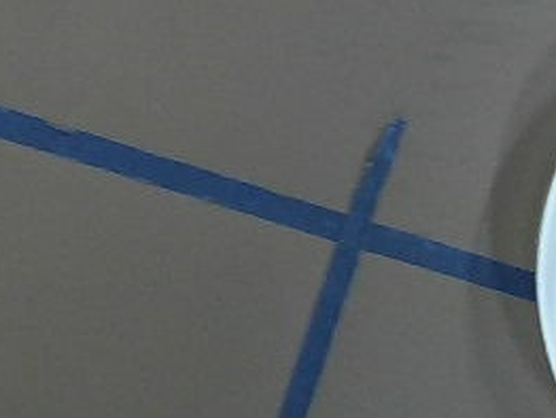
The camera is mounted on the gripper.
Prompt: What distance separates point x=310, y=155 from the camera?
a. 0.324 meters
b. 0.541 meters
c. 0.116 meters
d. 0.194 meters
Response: a.

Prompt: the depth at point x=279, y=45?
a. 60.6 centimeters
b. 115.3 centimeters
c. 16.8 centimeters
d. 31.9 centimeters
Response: d.

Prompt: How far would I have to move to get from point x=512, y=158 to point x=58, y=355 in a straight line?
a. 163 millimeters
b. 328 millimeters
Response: a.

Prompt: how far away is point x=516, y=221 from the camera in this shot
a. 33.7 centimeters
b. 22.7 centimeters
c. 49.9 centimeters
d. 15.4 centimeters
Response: a.

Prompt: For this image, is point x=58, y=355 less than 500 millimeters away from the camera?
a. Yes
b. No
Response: a.

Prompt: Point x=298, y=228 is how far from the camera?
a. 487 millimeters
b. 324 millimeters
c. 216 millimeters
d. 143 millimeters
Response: b.

